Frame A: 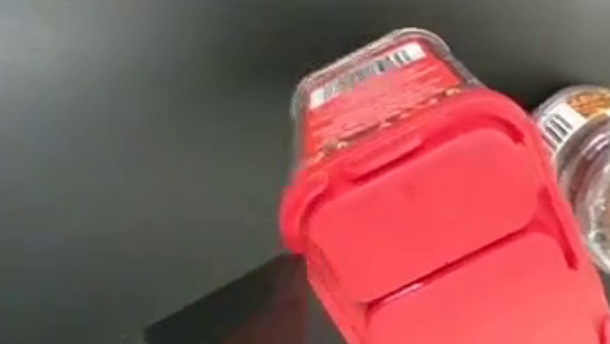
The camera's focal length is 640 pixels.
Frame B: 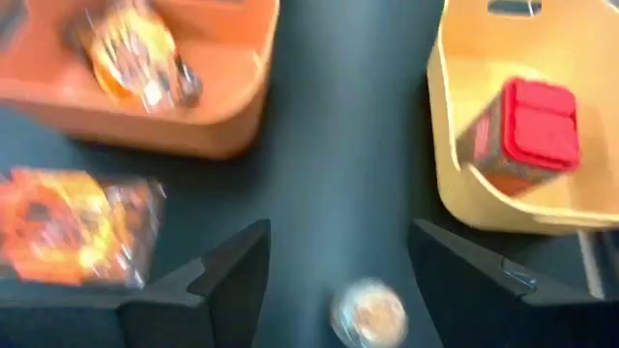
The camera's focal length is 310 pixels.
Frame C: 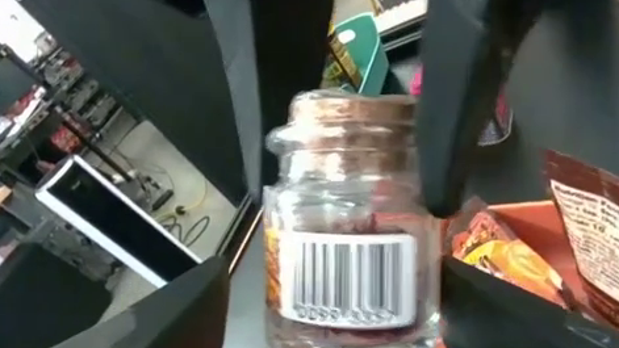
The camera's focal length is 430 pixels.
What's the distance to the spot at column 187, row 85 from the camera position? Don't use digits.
One hundred seventy centimetres.
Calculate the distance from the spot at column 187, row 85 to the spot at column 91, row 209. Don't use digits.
Sixty-seven centimetres.
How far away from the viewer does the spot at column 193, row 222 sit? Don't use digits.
Two hundred sixty centimetres.
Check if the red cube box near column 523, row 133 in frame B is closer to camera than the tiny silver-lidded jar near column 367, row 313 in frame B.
No.
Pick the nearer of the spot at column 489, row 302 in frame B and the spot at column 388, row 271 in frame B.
The spot at column 489, row 302 in frame B.
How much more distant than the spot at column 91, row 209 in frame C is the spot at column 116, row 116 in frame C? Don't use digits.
Three hundred five centimetres.
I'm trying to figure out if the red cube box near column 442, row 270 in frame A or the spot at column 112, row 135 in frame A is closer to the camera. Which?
The red cube box near column 442, row 270 in frame A.
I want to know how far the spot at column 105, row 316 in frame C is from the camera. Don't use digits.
Two hundred forty centimetres.
